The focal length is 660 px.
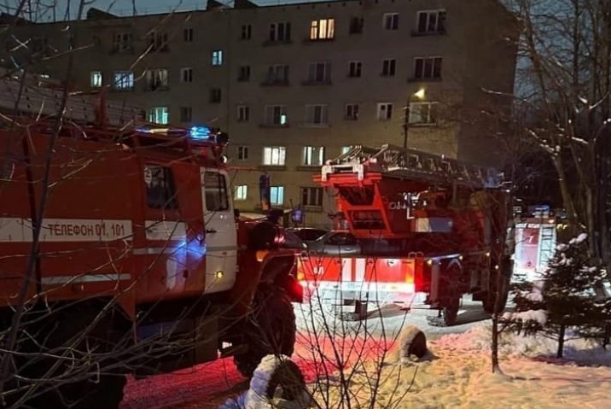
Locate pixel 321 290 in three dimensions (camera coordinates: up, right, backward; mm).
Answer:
(-1564, 283, -12052)

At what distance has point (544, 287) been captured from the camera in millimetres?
8546

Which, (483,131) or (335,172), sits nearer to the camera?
(335,172)

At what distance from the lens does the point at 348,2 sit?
34.9m

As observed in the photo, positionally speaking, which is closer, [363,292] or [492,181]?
[363,292]

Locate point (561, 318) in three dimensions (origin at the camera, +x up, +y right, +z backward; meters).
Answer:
(-1.39, 3.14, -8.28)

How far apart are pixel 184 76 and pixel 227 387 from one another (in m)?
33.0

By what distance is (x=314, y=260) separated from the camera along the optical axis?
438 inches

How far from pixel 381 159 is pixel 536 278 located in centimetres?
415

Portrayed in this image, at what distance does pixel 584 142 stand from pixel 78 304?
11861 mm

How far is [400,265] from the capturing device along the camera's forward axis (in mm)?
12049

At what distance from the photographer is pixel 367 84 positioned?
34.9 m

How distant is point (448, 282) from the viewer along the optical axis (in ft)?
41.7

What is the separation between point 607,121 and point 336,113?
2206 centimetres

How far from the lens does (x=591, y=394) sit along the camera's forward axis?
676 centimetres

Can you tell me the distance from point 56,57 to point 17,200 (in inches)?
129

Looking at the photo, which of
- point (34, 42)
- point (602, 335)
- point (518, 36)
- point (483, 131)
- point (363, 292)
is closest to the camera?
point (34, 42)

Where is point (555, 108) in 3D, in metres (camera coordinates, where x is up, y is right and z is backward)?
(2.17, 5.65, -15.28)

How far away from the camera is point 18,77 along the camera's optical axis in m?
2.11

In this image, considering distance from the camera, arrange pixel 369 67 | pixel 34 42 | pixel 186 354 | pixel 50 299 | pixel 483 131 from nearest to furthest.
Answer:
pixel 34 42, pixel 50 299, pixel 186 354, pixel 483 131, pixel 369 67

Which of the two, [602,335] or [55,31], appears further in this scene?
[602,335]

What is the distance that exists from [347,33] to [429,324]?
979 inches

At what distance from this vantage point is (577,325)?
8.39 metres
